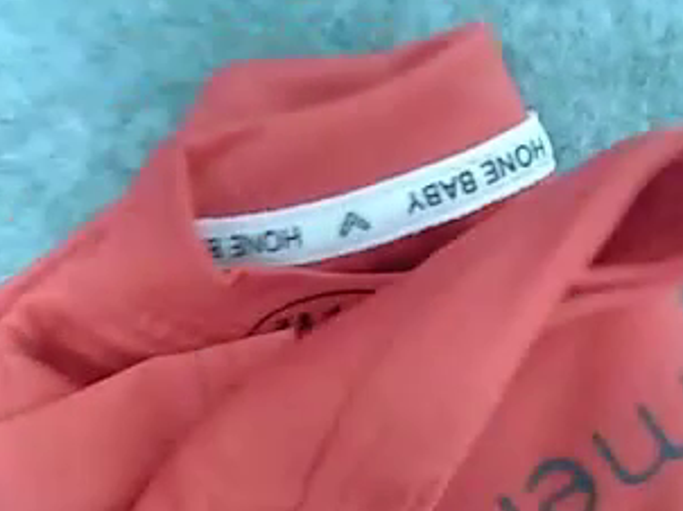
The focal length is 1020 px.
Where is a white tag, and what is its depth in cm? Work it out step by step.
Pixel: (405, 204)
Endpoints: (213, 257), (549, 149)
Apparent size = √((549 - 213)² + (257 - 149)²) = 353 px
Physical size ≈ 5.7 cm
Distance from the camera = focal length · physical size / apparent size = 1020 · 5.7 / 353 = 16.5 cm
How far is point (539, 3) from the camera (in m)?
0.182
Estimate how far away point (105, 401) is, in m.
0.168
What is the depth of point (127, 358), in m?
0.176
